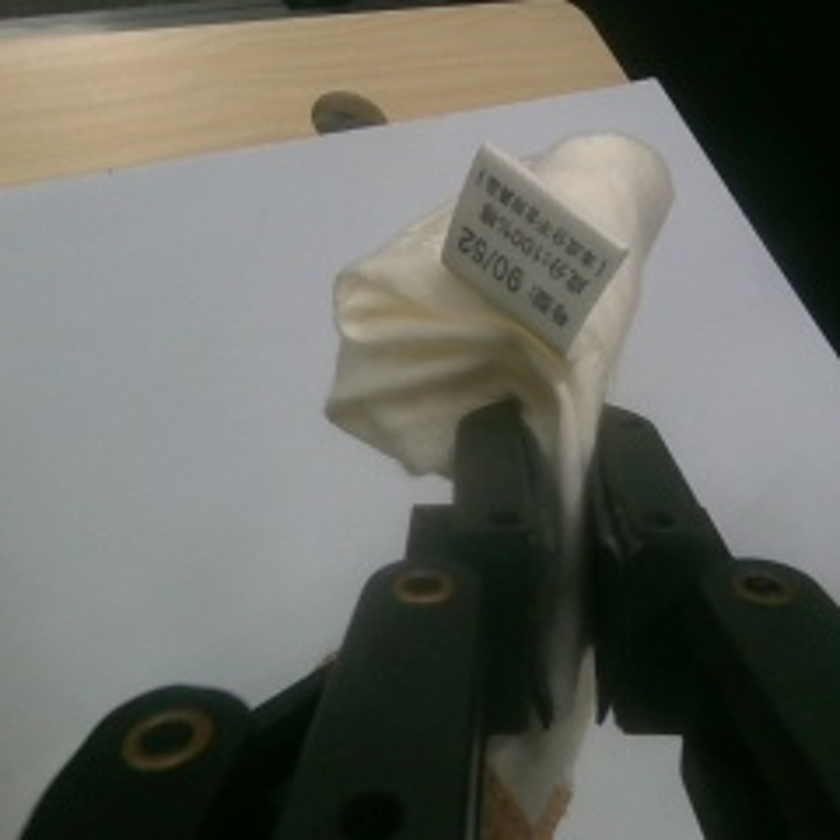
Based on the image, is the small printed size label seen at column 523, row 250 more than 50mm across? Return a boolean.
false
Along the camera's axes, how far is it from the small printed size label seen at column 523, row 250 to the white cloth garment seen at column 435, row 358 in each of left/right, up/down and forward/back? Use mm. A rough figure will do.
12mm to the left, 12mm down, 16mm forward
